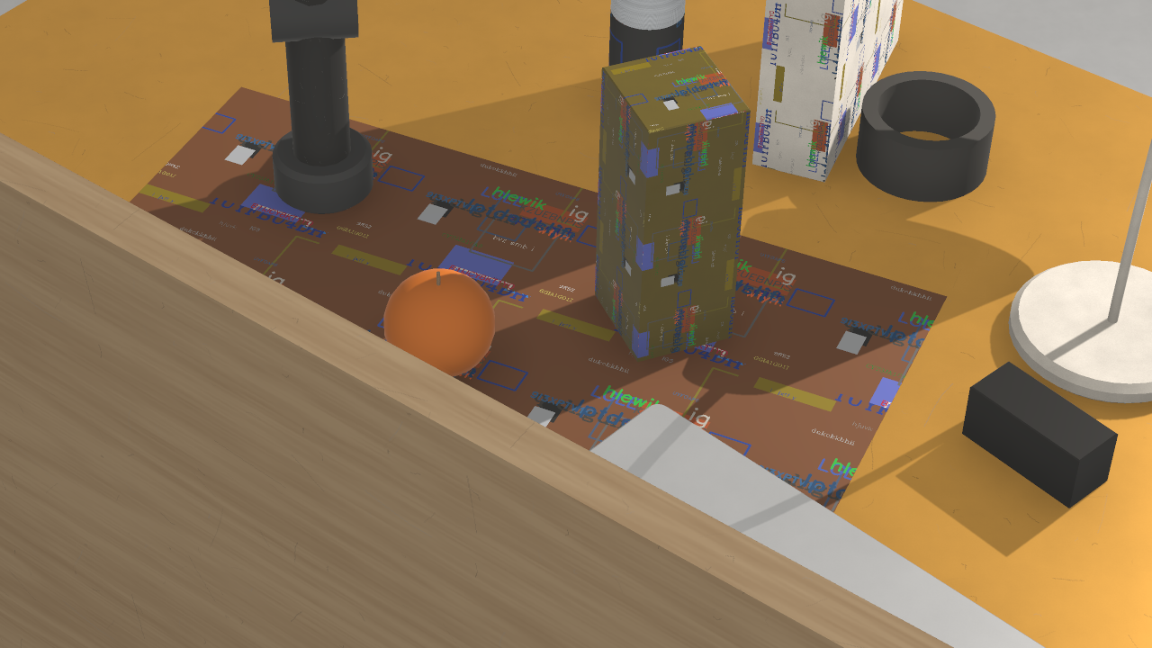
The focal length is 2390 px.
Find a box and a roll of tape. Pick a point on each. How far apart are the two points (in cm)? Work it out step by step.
Box: at (1039, 434), depth: about 151.6 cm
Roll of tape: at (922, 158), depth: about 173.6 cm
Gap across the image: about 19.4 cm
Depth gap = 173.6 - 151.6 = 22.0 cm
Straight-line distance = sqrt(gap across the image^2 + depth gap^2) = sqrt(19.4^2 + 22.0^2) = 29.3 cm
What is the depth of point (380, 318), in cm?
165.2
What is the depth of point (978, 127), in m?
1.751
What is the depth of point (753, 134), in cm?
181.9
